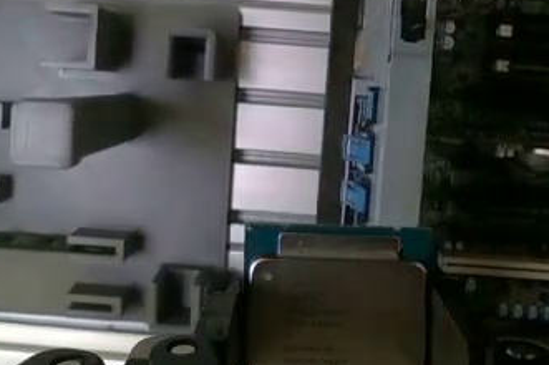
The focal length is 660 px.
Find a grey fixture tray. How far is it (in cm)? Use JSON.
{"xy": [63, 145], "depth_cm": 28.1}
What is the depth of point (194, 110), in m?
0.418
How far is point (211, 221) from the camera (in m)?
0.421
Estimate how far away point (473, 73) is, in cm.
39.7
